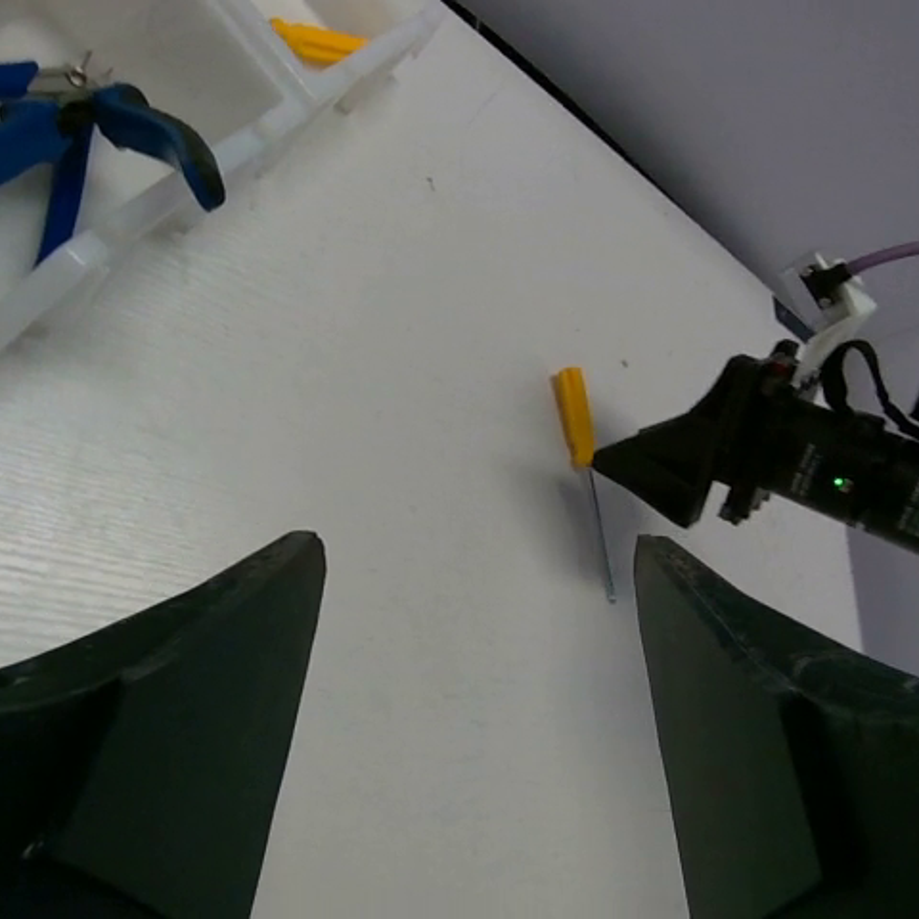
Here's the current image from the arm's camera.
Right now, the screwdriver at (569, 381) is 380 mm from the gripper tips.
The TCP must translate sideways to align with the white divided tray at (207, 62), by 125 mm to the left.
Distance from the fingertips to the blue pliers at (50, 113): 269 mm.
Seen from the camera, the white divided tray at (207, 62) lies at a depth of 324 mm.
